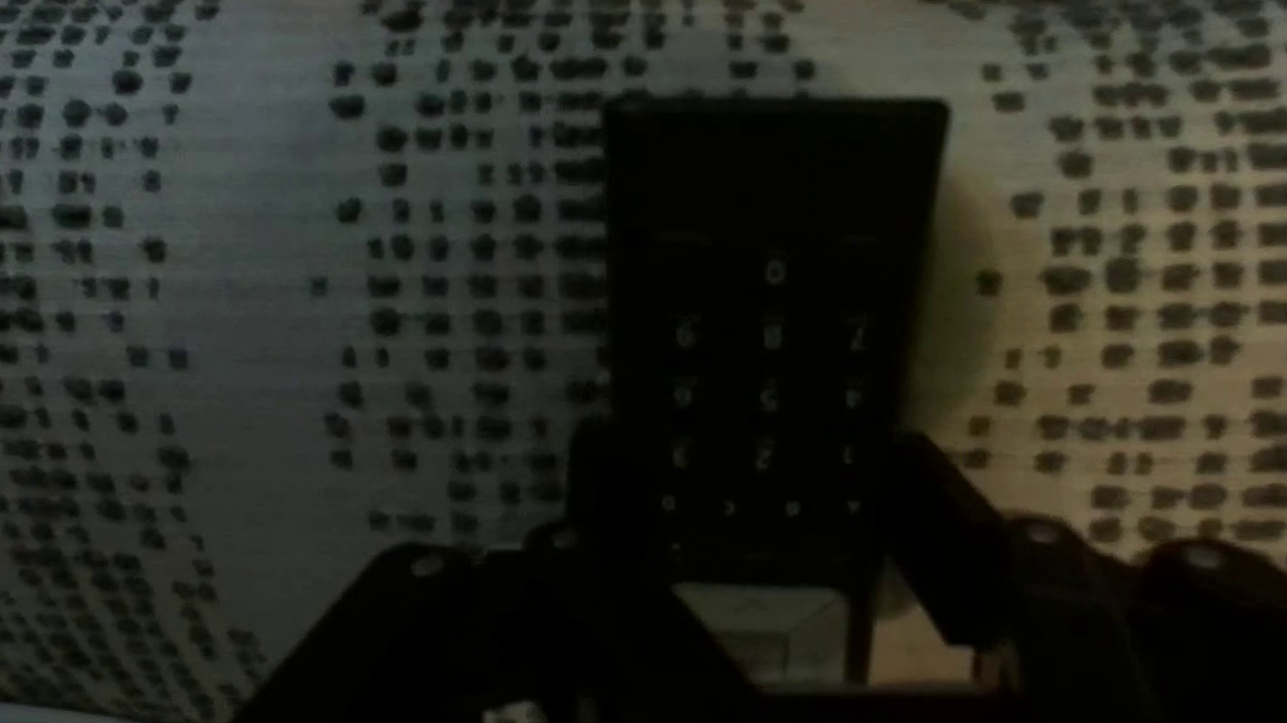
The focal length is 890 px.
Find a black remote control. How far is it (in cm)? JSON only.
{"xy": [771, 195], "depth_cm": 13.0}
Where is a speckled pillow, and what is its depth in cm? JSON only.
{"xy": [208, 282], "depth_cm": 17.0}
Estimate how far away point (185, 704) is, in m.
0.217
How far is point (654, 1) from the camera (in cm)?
16.6
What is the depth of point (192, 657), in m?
0.206
